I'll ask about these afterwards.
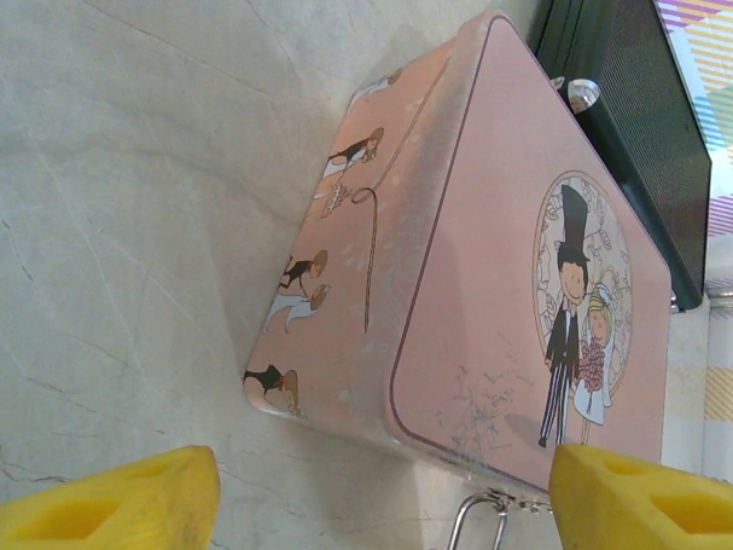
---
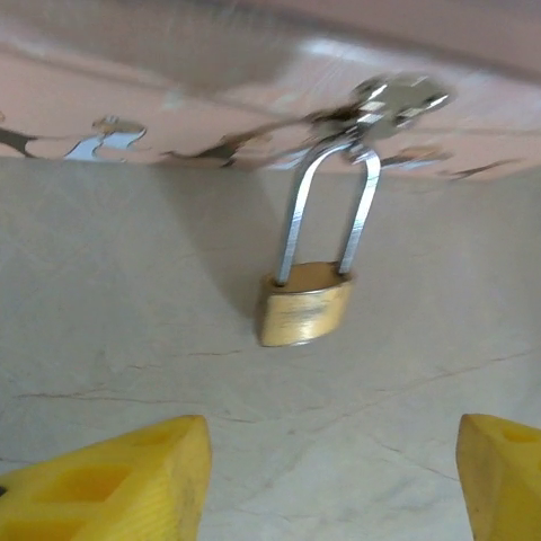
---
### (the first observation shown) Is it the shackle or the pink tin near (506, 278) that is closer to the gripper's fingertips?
the pink tin

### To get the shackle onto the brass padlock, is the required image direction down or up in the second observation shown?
down

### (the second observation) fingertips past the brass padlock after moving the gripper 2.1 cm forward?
no

